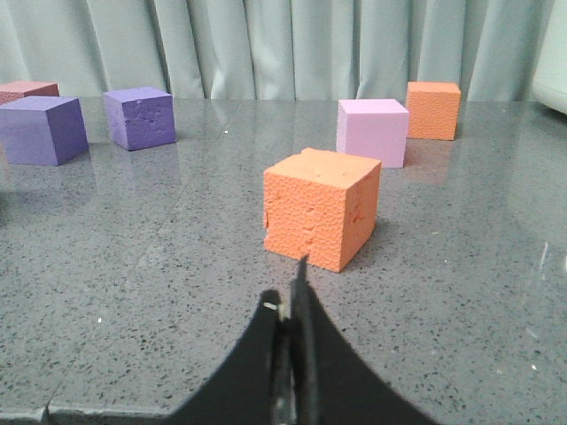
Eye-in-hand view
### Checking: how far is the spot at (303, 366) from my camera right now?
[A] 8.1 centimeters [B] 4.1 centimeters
[A]

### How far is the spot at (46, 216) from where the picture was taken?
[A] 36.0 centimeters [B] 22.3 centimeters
[A]

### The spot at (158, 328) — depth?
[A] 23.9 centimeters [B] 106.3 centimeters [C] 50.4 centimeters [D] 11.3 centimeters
[A]

